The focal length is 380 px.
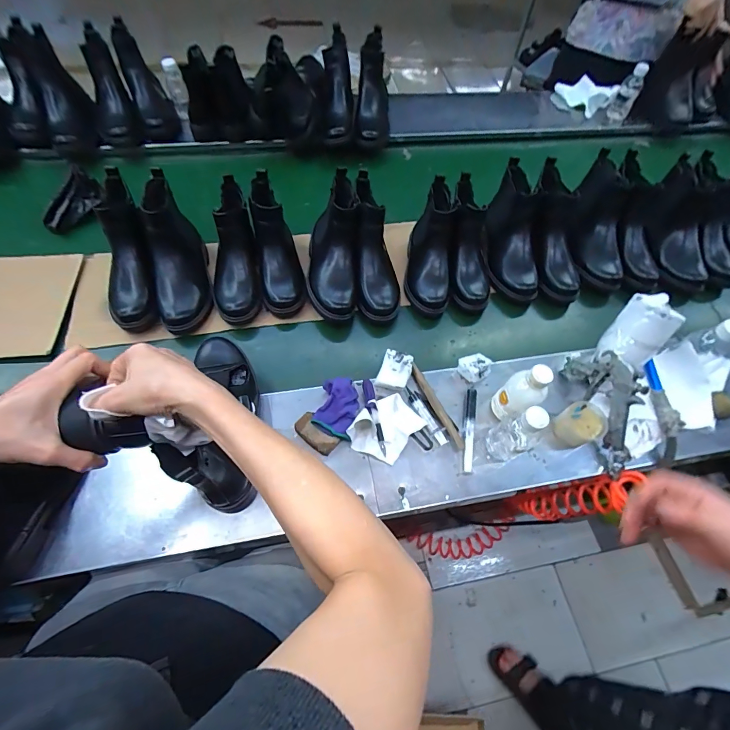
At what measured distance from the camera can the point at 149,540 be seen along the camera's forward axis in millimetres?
517

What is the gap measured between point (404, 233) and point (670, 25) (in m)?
1.120

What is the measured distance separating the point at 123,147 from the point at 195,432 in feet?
3.237

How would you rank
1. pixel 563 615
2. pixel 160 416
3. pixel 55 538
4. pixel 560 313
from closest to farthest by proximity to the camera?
1. pixel 160 416
2. pixel 55 538
3. pixel 560 313
4. pixel 563 615

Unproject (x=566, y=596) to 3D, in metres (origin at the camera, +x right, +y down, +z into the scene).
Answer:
(0.665, 0.764, 1.187)

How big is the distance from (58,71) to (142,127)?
0.600 feet

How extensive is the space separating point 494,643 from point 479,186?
148.7 cm

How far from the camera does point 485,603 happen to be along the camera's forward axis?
116.4 cm

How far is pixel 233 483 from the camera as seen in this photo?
49.5cm

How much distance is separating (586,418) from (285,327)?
0.568 meters

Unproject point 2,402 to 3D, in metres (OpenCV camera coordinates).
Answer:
(-0.311, 0.034, 0.325)

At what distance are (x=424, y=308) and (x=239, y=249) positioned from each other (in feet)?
1.229

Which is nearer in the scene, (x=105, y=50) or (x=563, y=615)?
(x=105, y=50)

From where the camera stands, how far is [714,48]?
1.155 metres

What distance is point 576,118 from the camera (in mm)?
1312

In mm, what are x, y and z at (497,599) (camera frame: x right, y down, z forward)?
(431, 761, 1170)

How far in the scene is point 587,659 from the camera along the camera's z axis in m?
1.069

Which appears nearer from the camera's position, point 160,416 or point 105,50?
point 160,416

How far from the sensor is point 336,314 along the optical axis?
2.373 ft

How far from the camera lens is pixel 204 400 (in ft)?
0.977

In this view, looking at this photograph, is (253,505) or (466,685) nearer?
(253,505)

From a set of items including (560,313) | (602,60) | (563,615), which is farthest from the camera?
(602,60)

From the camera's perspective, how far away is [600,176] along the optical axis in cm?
85.8
